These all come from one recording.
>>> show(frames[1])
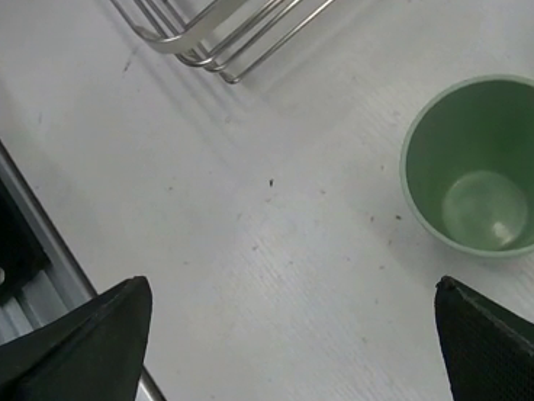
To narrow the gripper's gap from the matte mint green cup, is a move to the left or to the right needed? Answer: Right
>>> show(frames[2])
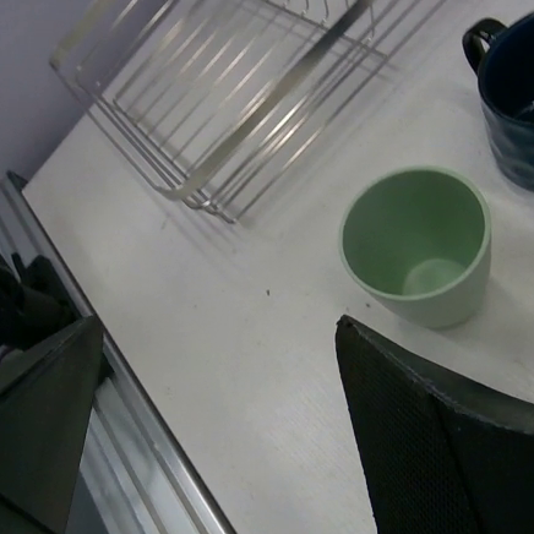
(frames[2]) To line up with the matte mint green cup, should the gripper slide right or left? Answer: Right
